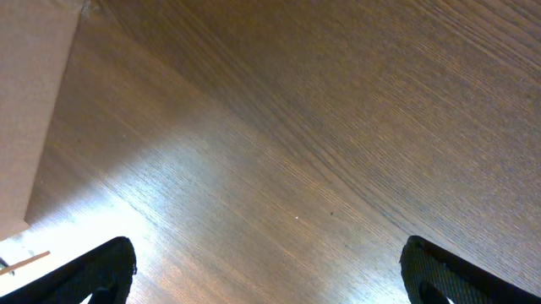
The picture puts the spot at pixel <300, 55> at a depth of twenty-six centimetres.
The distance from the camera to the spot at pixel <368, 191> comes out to twenty-seven centimetres.
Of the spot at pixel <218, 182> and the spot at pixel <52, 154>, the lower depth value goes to the spot at pixel <218, 182>.
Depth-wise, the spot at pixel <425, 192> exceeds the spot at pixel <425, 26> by four centimetres.
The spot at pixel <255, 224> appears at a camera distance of thirty-two centimetres.
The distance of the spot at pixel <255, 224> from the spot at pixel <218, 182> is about seven centimetres.
